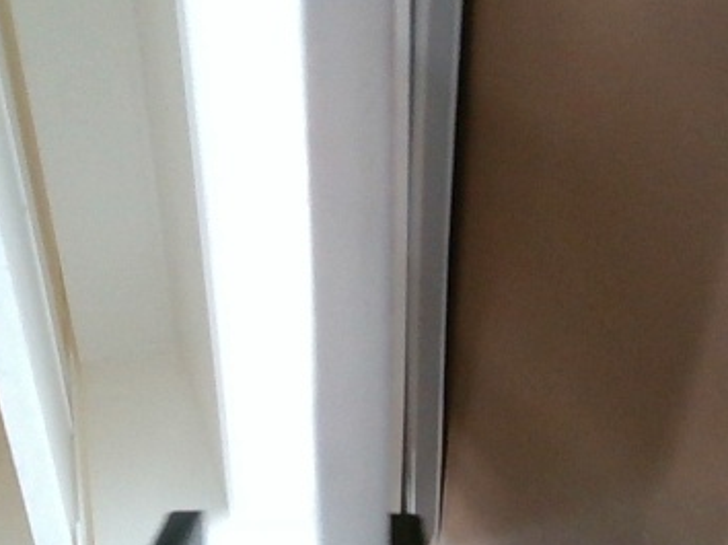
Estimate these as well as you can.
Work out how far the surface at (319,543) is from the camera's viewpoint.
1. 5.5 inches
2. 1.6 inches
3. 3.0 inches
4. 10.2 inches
1. 5.5 inches

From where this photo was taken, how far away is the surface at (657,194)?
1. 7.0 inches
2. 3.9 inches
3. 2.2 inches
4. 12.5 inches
1. 7.0 inches

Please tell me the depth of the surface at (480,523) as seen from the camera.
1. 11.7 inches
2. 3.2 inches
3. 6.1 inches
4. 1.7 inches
1. 11.7 inches

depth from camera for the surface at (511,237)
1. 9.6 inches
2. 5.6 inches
1. 9.6 inches

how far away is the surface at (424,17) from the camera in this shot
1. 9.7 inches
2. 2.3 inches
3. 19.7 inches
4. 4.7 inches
1. 9.7 inches

